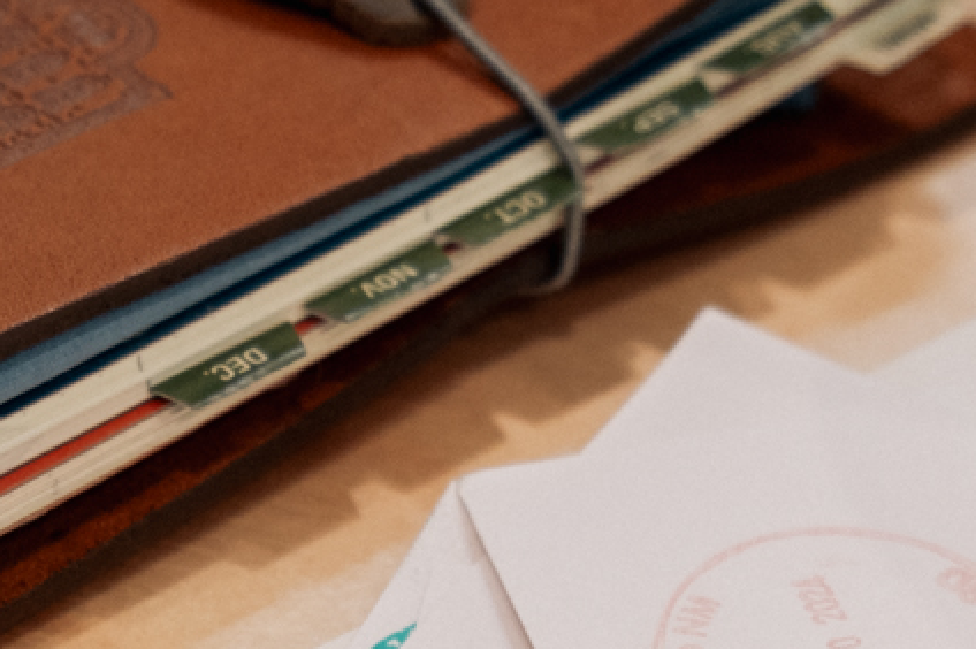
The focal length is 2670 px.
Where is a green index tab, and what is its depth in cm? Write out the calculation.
Pixel: (231, 367)
Endpoints: (157, 394), (300, 337)
Apparent span = √((300 - 157)² + (394 - 337)²) = 154 px
True span ≈ 1.6 cm
Depth = focal length × true span / apparent span = 2670 × 1.6 / 154 = 27.7 cm
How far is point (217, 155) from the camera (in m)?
0.274
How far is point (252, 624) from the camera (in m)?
0.276
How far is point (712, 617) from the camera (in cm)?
26.4
